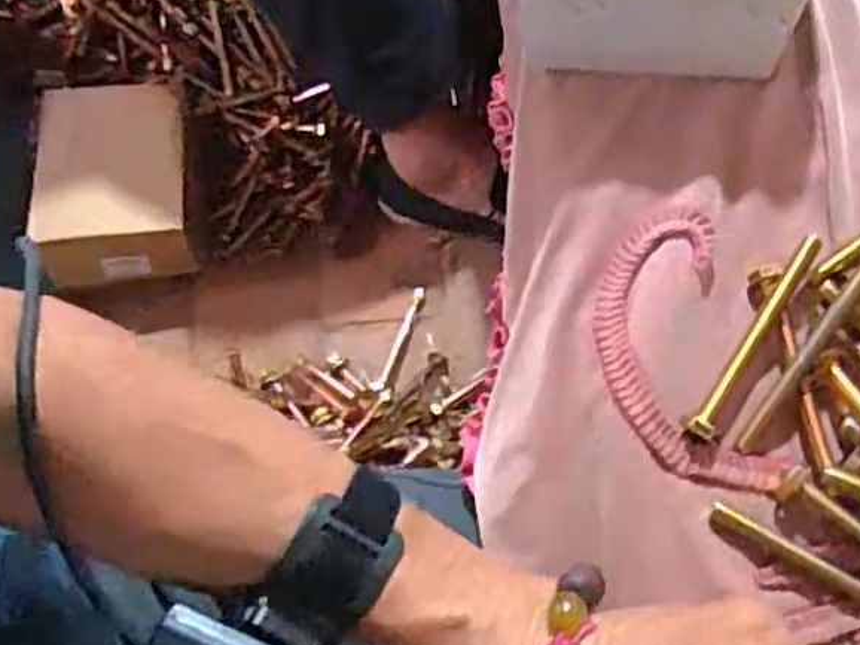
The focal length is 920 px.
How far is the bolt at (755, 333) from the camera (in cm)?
40.7
